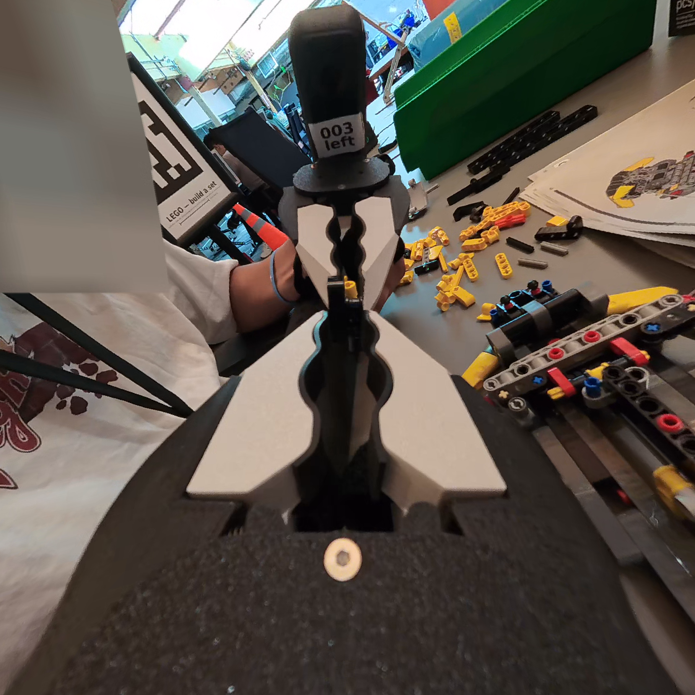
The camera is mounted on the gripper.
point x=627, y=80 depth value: 33 cm
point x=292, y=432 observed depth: 8 cm
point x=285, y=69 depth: 492 cm
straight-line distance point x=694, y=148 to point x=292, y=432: 33 cm
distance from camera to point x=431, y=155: 43 cm
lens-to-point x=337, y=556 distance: 5 cm
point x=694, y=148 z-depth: 21 cm
